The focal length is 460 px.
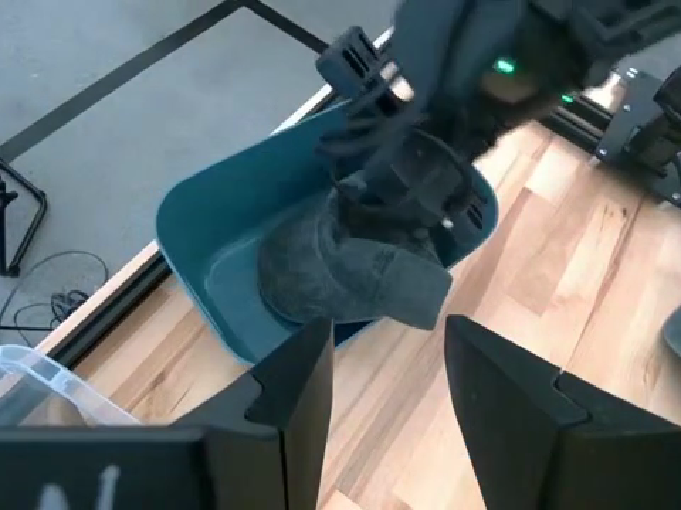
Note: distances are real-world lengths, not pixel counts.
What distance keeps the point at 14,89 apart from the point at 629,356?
1.842 m

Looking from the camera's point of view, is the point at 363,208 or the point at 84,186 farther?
the point at 84,186

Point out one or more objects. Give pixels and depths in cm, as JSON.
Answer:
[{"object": "grey-green hat", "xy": [334, 269], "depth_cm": 36.8}]

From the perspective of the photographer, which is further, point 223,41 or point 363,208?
point 223,41

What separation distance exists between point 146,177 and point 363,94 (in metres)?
1.296

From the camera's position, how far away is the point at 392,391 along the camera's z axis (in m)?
0.444

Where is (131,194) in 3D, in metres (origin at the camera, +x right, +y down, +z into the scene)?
(-0.638, -0.184, 1.411)

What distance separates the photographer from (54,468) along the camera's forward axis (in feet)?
0.115

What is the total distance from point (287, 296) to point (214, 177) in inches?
4.90

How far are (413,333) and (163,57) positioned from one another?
5.245ft

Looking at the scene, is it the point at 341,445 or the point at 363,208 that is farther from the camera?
the point at 341,445

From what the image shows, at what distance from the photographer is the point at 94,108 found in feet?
5.014

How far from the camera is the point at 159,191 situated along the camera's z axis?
1.427 metres

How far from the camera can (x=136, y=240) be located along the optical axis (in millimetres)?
1350

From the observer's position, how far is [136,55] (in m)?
1.651

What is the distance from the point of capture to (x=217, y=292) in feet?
1.509

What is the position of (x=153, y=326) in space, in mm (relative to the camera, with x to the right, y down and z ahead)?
(-178, 69, 440)

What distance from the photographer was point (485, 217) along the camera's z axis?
0.355 meters
